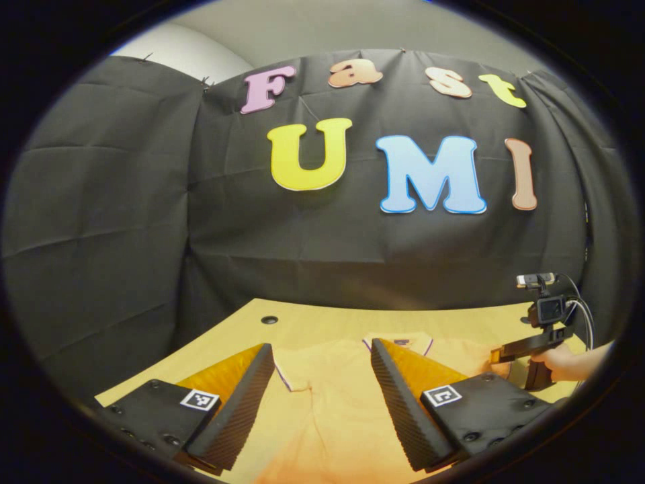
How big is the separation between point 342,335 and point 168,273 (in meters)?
0.88

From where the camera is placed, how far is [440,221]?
0.65m

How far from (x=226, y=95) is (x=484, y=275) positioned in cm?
159.8

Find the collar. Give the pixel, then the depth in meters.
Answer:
(402, 339), 0.490 meters

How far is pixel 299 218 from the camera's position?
30.71 inches

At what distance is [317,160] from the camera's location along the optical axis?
2.526ft

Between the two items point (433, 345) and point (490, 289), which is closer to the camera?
point (433, 345)

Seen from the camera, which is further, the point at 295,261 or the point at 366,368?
the point at 295,261

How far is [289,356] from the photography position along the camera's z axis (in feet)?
1.52

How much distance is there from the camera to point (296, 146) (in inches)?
30.41

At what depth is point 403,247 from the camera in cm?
68.3

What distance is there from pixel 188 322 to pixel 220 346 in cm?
63.8

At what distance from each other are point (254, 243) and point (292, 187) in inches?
11.45

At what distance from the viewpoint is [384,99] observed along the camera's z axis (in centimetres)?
67.1

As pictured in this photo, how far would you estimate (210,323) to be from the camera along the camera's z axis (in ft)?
3.08

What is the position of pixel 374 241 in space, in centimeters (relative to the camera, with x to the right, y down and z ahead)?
(17.7, -0.2, 71.4)

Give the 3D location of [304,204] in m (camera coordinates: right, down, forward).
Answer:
(-0.067, -0.158, 0.773)

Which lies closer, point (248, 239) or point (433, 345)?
point (433, 345)

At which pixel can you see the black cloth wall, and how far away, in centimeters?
(293, 222), 78.7 centimeters
